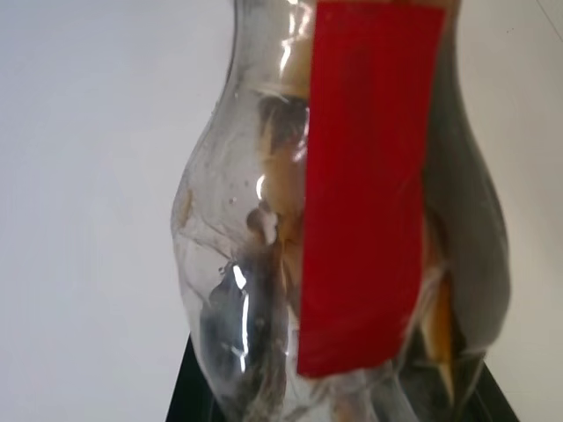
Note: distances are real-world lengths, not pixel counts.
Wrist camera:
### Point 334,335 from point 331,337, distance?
1 mm.

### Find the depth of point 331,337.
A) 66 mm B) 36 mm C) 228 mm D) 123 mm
A) 66 mm

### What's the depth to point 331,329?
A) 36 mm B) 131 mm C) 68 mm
C) 68 mm

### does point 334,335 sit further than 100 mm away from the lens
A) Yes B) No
B) No

